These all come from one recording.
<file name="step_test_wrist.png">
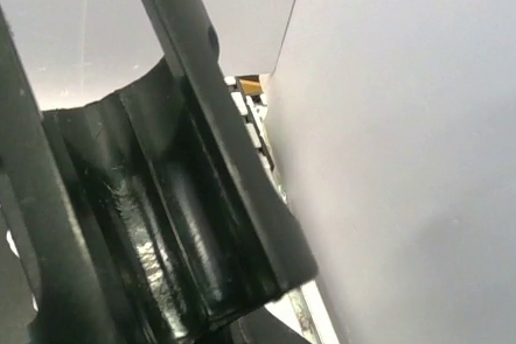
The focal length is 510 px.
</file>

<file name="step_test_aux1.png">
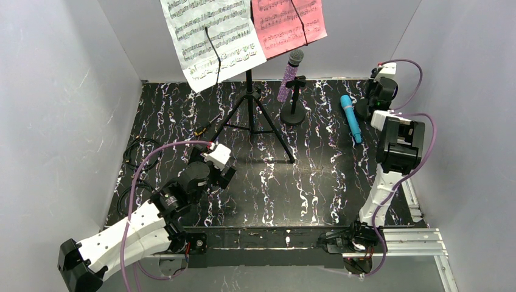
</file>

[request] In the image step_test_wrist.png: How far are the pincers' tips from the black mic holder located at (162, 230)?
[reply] 77 mm
